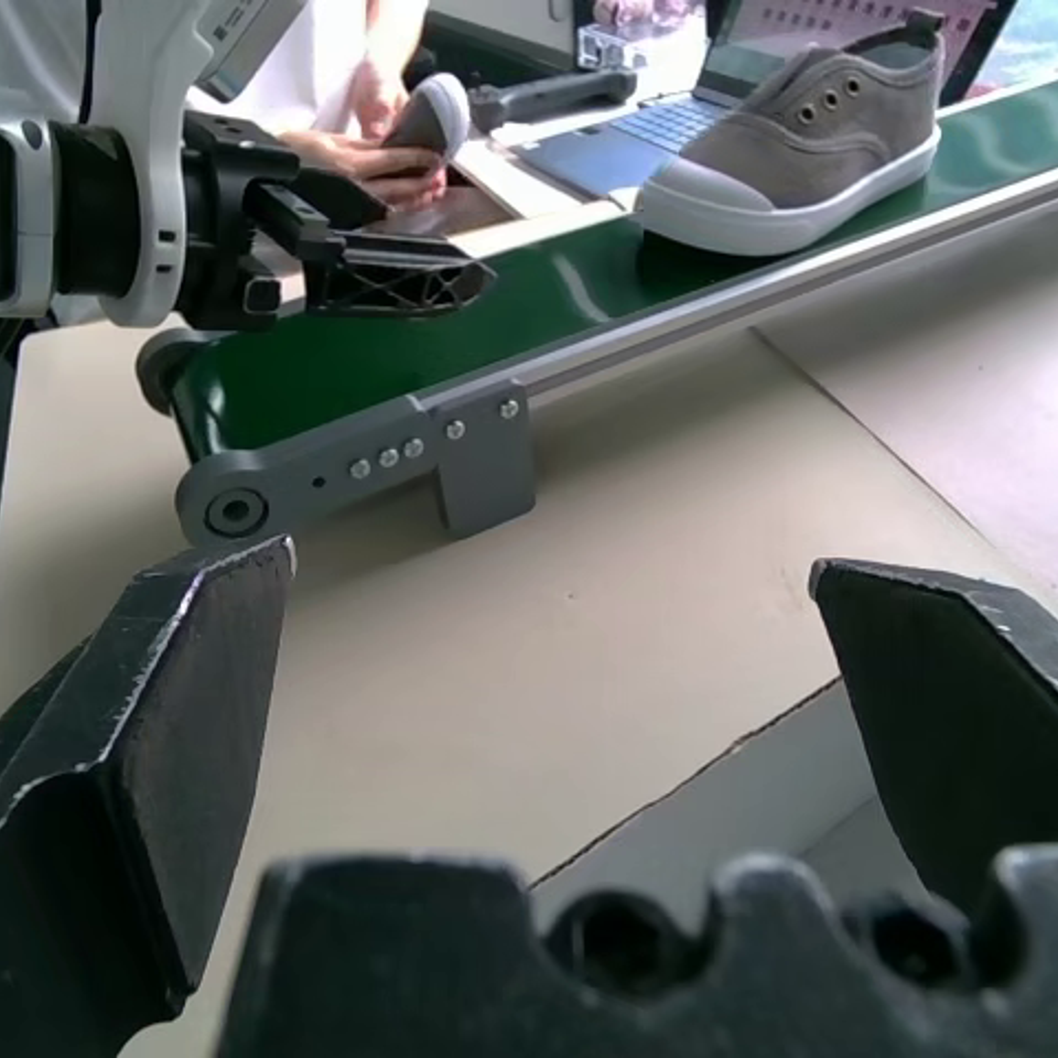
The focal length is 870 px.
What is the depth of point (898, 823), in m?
0.087
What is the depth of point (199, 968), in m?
0.068
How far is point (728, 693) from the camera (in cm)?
28.7
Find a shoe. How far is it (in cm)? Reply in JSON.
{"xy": [834, 133], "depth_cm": 36.8}
